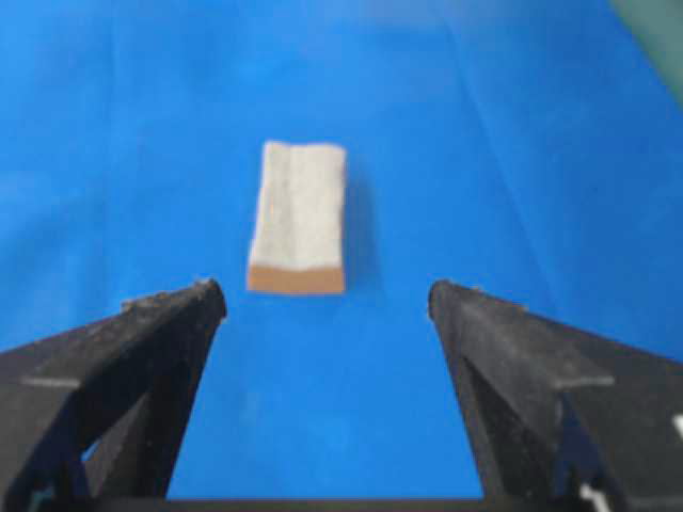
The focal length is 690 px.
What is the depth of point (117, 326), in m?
0.112
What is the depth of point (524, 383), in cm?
9.9
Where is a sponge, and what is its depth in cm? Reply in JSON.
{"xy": [301, 217], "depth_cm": 43.4}
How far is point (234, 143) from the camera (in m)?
0.513
